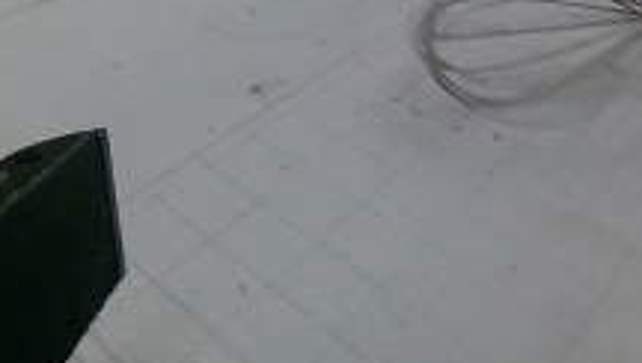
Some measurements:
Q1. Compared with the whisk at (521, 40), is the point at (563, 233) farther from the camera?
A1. no

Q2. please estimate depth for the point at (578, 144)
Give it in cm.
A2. 22

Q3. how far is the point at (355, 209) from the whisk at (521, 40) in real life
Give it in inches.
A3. 5

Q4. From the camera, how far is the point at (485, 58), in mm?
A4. 260

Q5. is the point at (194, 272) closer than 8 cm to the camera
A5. no

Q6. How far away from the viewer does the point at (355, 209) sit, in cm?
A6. 20

